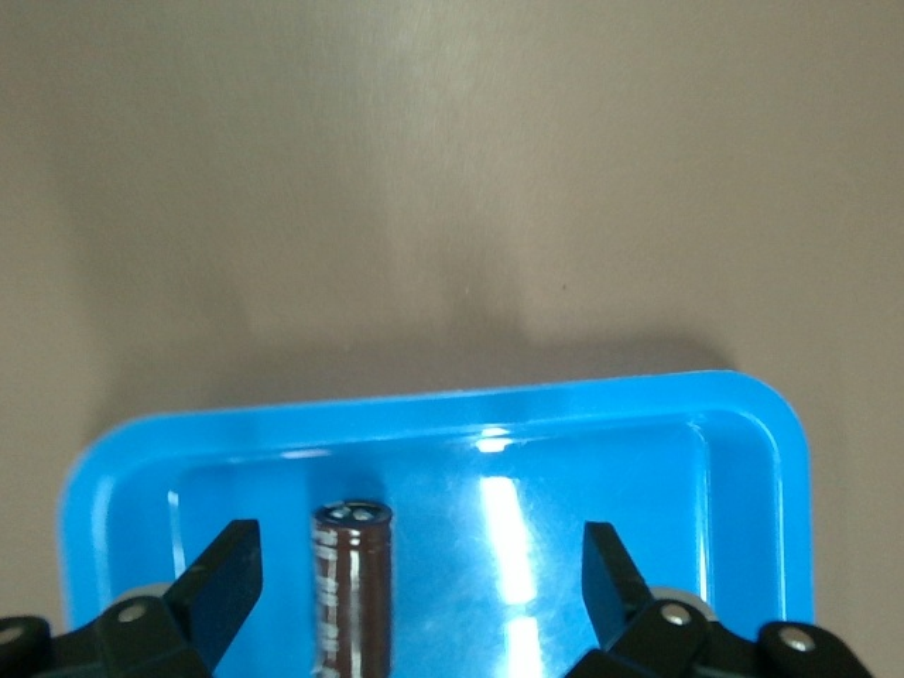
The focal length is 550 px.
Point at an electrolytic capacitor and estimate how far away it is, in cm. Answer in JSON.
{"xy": [351, 585], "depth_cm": 19.0}
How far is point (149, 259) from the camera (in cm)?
20.5
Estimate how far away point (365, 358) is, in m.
0.21
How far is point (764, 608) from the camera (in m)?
0.21
